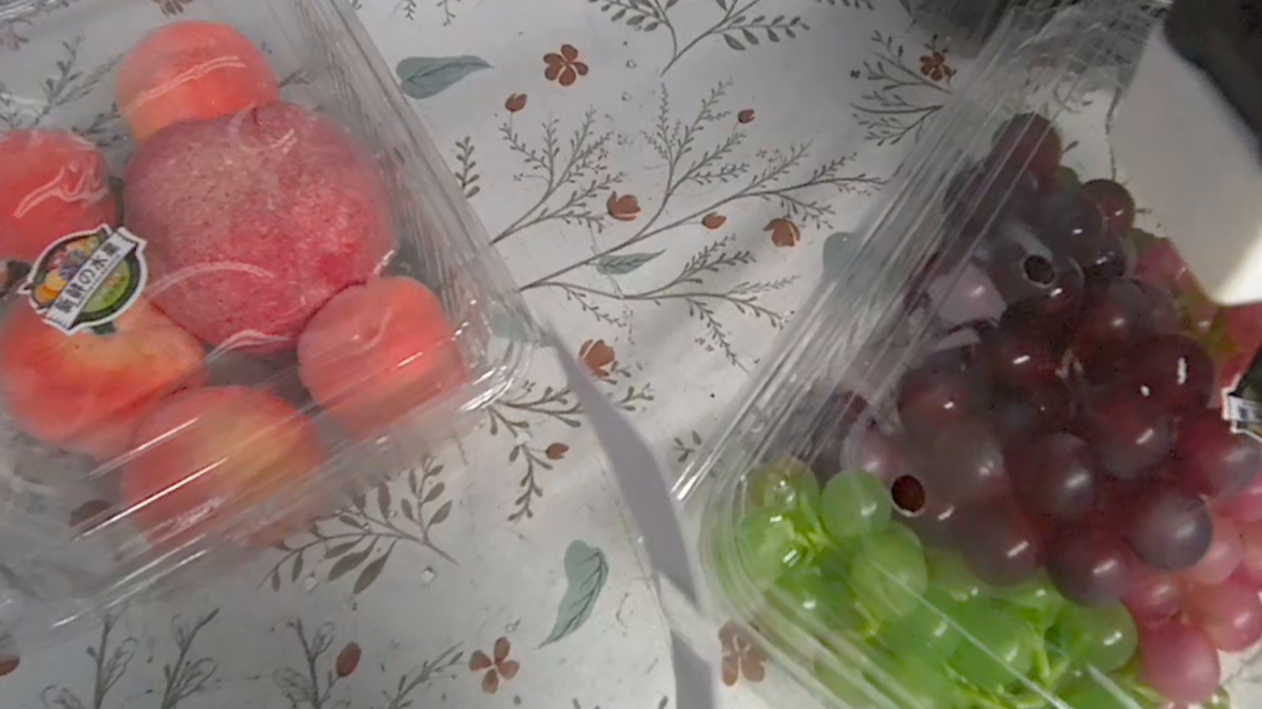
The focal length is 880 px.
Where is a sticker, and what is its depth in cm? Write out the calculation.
Pixel: (93, 268)
Opposite edges: (76, 234), (102, 327)
Apparent size = √((102 - 76)² + (327 - 234)²) = 97 px
True size ≈ 2.1 cm
Depth = focal length × true size / apparent size = 880 × 2.1 / 97 = 19.1 cm
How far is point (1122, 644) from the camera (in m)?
0.219
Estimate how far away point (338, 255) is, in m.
0.236
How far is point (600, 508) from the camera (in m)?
0.259
